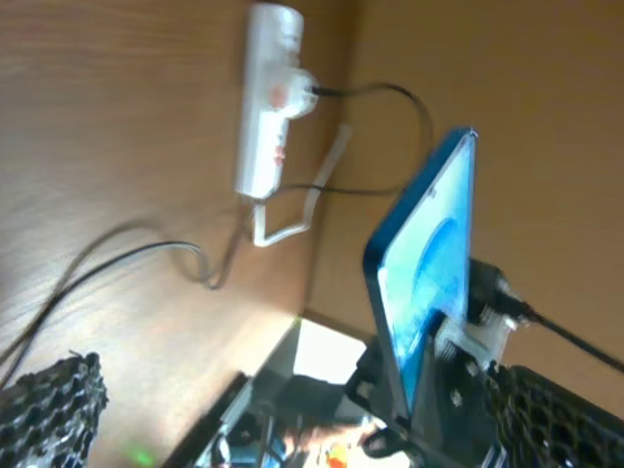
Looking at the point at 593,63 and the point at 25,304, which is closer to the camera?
the point at 25,304

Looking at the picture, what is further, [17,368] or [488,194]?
[488,194]

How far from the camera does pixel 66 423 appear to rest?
82mm

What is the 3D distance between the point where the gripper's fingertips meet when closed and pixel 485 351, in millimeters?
198

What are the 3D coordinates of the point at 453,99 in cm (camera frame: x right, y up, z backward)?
(24.5, 23.4, -73.5)

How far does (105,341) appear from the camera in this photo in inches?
13.74

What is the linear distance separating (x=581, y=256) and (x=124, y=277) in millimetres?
731

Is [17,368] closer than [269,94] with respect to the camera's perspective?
Yes

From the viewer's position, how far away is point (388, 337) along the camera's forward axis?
0.532 ft

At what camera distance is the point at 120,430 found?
408 mm

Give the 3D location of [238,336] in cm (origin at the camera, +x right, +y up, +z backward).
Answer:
(-11.1, -15.3, -63.3)

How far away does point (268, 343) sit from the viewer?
31.35 inches

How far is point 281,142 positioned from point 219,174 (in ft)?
0.340

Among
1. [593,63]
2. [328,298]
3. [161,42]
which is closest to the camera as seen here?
[161,42]

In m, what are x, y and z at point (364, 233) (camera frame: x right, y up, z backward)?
(0.111, 0.002, -0.896)

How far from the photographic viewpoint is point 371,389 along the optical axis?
0.924 feet

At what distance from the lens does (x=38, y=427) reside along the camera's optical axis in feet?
0.241

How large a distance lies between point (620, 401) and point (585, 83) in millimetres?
586

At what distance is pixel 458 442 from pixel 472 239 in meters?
0.613

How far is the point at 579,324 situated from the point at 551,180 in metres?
0.276

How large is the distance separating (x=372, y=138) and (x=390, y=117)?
0.052m

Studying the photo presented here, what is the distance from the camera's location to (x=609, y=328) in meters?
0.754

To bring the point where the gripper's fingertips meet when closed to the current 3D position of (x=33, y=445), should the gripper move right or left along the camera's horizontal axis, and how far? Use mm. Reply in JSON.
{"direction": "left", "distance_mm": 48}

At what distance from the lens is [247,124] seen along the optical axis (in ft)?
1.522

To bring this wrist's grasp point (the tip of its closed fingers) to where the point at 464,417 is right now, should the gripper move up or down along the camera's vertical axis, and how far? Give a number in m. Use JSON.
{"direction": "down", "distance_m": 0.070}

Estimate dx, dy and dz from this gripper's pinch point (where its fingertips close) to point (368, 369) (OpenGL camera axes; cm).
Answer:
(4.2, -6.0, -19.8)

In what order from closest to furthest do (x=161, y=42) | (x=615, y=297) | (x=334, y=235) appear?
1. (x=161, y=42)
2. (x=615, y=297)
3. (x=334, y=235)
